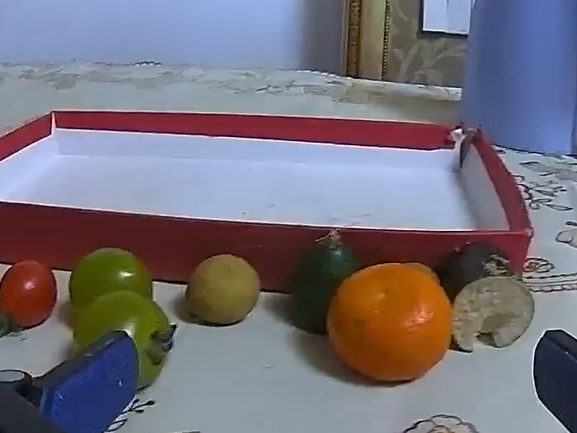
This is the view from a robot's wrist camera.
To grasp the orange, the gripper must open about 4 cm.
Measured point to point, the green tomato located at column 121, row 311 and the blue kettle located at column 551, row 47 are 43 cm apart.
